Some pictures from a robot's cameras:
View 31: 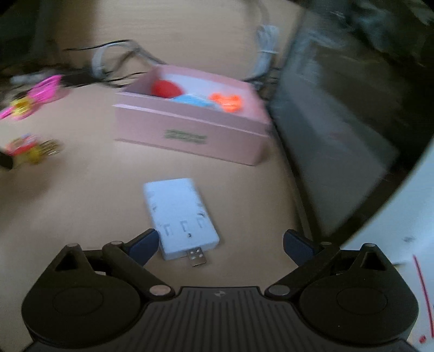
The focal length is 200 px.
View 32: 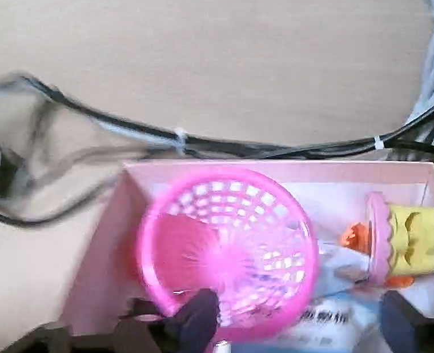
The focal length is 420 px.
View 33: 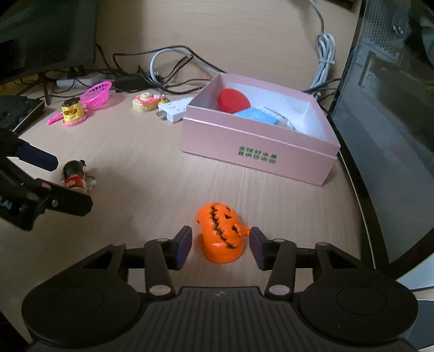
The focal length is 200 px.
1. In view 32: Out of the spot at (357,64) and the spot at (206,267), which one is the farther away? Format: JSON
{"answer": "spot at (357,64)"}
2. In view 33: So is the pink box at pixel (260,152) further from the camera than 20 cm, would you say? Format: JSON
{"answer": true}
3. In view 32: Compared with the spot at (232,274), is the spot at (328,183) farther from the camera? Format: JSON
{"answer": true}
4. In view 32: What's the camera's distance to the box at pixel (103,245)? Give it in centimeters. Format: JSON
{"answer_cm": 23.6}
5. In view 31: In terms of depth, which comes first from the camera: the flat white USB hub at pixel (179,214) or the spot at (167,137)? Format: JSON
{"answer": "flat white USB hub at pixel (179,214)"}
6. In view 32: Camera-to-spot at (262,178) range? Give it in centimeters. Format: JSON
{"answer_cm": 22.8}
